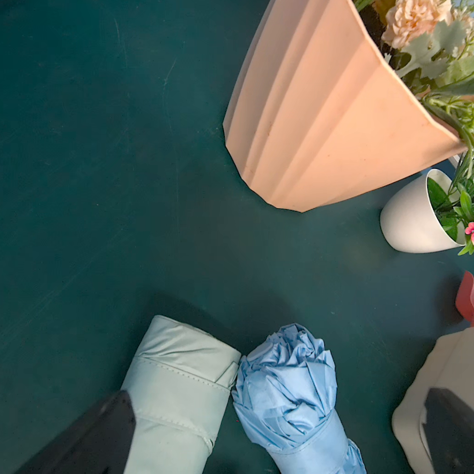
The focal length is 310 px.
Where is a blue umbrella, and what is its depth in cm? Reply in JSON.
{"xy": [287, 385], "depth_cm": 21.2}
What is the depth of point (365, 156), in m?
0.22
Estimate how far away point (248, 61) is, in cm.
25.7
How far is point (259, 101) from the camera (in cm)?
24.3
